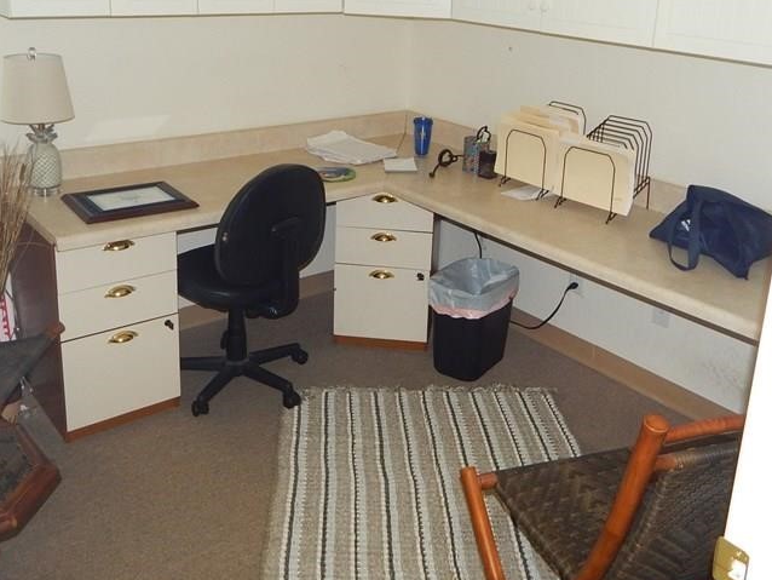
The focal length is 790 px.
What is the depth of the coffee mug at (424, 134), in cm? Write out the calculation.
Edge pixels: (423, 115), (423, 158)
True size ≈ 18.6 cm
Size in pixels = 158 − 115 = 43 px
Distance = focal length × true size / size in pixels = 790 × 18.6 / 43 = 341.7 cm
